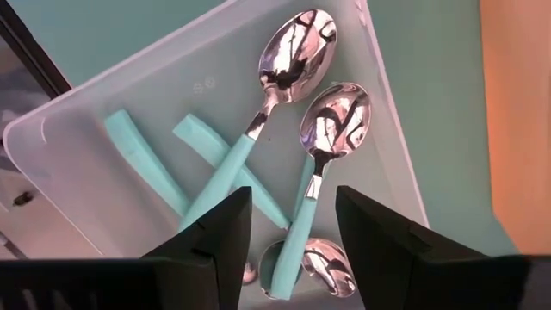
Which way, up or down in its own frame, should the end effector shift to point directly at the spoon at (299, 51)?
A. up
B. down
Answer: A. up
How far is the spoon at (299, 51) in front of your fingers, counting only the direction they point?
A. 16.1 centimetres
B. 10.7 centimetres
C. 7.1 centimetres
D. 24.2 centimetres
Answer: C. 7.1 centimetres
